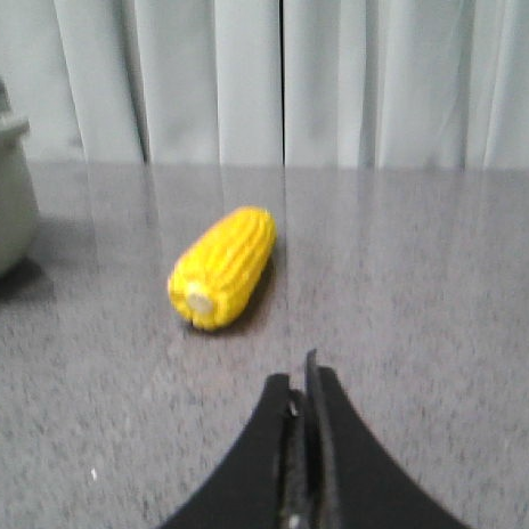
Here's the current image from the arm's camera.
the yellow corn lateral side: Left.
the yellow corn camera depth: 0.346 meters.
